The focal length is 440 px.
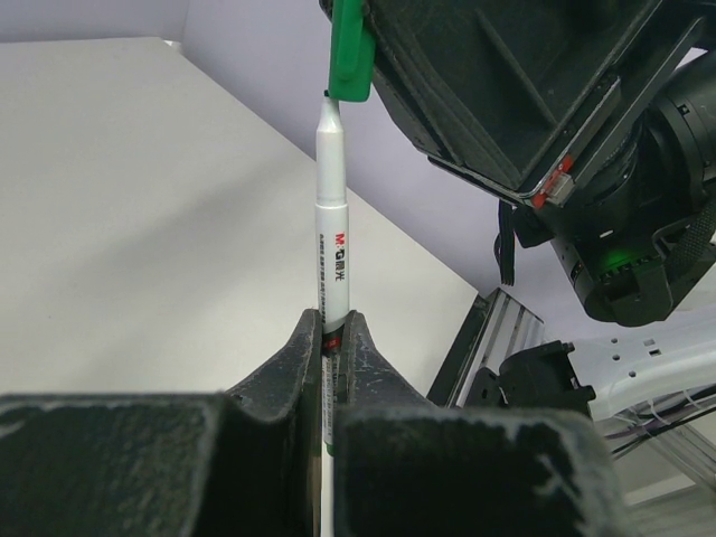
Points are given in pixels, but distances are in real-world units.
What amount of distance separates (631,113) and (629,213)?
9.0cm

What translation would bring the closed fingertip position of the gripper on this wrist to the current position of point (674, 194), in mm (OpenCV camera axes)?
(156, -57, 66)

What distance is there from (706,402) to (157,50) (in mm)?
999

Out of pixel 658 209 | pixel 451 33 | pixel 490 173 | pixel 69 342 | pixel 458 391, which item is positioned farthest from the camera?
pixel 458 391

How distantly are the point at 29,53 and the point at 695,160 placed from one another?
0.748m

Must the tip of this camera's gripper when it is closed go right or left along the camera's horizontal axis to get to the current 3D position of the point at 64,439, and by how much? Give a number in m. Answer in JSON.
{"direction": "left", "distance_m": 0.023}

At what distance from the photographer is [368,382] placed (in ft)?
0.305

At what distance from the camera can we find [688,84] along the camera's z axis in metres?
0.193

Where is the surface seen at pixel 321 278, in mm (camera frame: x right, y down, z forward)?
(-11, 2, 136)

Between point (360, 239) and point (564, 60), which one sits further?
point (360, 239)

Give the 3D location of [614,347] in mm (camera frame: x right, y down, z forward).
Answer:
(231, 68, 389)

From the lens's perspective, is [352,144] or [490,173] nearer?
[490,173]

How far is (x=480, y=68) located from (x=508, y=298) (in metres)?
0.643

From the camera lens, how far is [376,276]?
24.00 inches

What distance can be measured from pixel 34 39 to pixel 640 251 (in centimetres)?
76.6

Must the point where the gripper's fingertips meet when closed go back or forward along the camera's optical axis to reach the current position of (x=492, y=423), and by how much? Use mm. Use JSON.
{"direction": "back", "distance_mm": 115}

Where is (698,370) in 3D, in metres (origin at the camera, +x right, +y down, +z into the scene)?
(0.283, 0.082, 0.359)

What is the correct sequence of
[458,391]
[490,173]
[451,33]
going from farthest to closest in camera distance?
[458,391]
[490,173]
[451,33]

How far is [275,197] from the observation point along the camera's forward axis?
623mm

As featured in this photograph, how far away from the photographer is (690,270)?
229 millimetres

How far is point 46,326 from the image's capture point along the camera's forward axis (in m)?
0.369

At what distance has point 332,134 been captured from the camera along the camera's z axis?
0.119 m

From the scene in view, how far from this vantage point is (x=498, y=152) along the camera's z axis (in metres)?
0.142

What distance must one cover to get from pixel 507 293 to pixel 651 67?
610 mm

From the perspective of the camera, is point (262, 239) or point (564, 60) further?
point (262, 239)

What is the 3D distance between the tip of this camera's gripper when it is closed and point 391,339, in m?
0.402

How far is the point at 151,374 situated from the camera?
15.10 inches
